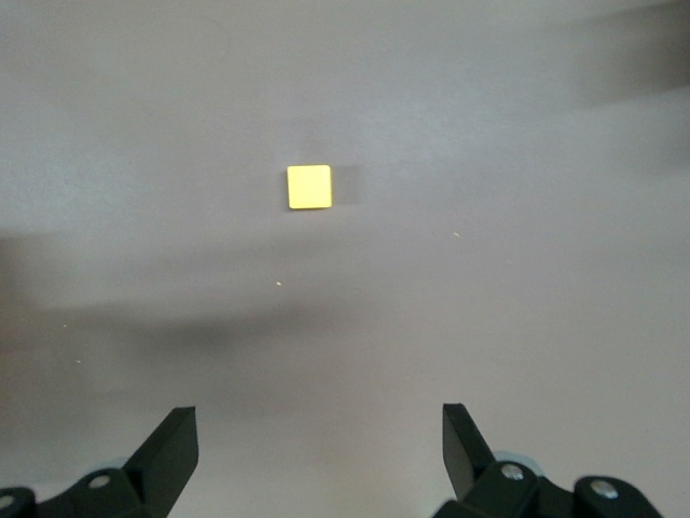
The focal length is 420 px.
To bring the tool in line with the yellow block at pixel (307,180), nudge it left.
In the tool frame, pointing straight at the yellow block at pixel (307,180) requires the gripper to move up.
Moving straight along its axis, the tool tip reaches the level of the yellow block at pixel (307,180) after 0.355m.
